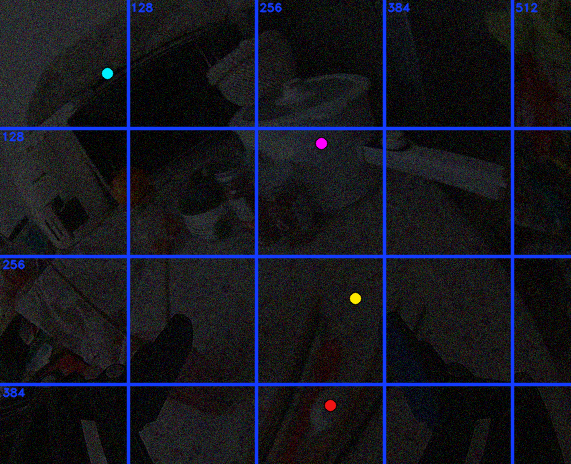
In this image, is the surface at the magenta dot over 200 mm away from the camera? yep
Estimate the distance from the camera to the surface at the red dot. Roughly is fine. It's about 223 mm away.
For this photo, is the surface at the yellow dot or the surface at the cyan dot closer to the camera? That would be the surface at the yellow dot.
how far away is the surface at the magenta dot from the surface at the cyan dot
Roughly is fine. That's roughly 472 mm.
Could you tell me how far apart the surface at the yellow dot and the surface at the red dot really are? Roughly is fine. 137 mm
